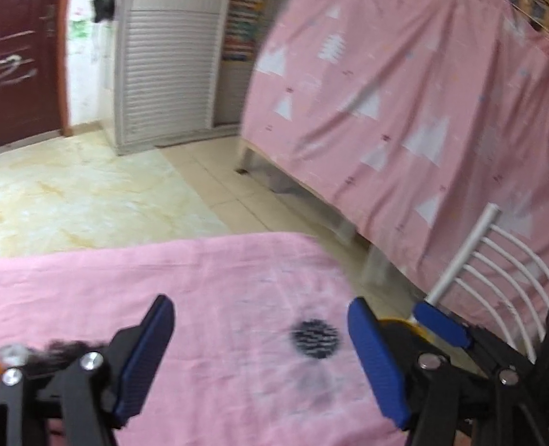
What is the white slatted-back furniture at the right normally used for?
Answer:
It is normally used for sitting on.
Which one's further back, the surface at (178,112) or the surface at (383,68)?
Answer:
The surface at (178,112) is the more distant one.
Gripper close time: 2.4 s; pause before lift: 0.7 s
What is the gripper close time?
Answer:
2.4 s
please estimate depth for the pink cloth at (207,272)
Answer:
The depth is 33.6 centimetres.
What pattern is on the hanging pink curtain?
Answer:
White tree-like triangle shapes
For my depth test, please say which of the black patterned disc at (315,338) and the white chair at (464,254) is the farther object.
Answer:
The white chair, by depth.
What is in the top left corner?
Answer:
It is a dark reddish-brown door.
